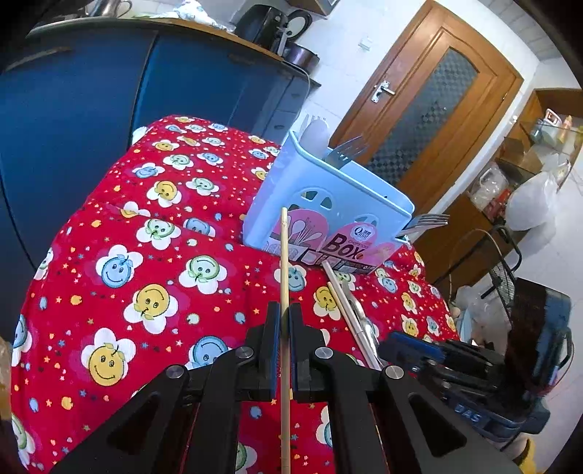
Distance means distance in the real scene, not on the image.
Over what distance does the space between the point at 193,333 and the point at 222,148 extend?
0.31m

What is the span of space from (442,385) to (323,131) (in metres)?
0.20

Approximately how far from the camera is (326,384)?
0.225 feet

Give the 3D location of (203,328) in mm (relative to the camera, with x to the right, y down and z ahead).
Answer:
(-60, 57, 148)

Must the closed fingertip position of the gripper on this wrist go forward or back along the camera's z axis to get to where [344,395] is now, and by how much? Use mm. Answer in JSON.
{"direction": "back", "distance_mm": 74}

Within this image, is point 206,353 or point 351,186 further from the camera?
point 351,186

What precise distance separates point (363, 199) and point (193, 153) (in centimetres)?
24.6

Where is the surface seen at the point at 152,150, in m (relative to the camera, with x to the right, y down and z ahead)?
(-0.183, -0.135, 0.245)

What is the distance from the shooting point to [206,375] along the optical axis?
6.8 centimetres

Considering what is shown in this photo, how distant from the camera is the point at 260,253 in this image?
22.4cm

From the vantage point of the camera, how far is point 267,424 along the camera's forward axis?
120 millimetres

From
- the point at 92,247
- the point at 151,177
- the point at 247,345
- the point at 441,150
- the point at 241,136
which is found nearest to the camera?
the point at 247,345

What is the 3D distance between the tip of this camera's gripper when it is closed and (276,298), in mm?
66

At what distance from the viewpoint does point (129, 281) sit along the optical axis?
140 millimetres

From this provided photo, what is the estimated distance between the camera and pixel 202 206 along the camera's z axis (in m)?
0.24

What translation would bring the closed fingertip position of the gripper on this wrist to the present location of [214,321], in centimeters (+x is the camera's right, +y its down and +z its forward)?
(-5.3, 1.9, 2.5)

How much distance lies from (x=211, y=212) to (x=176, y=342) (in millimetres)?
155

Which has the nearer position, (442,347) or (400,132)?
(442,347)

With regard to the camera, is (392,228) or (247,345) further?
(392,228)

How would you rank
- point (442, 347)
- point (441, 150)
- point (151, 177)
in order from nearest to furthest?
point (442, 347), point (151, 177), point (441, 150)

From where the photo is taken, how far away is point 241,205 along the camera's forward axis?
0.26 metres

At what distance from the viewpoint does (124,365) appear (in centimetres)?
10.2

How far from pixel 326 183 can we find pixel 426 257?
1402 millimetres

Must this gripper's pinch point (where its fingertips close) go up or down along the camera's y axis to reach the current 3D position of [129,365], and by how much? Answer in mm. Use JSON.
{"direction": "down", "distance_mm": 39}

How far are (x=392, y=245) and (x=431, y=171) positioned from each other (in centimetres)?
138.9

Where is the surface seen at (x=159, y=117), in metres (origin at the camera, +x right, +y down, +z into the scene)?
(-0.361, -0.375, 0.483)

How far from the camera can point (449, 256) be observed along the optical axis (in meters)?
1.07
